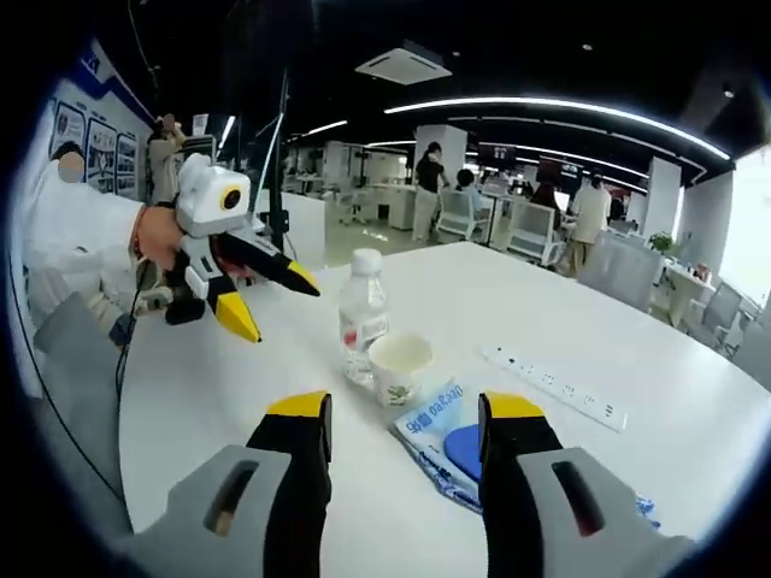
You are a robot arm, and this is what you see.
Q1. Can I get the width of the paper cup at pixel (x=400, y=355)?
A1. Approx. 58 millimeters

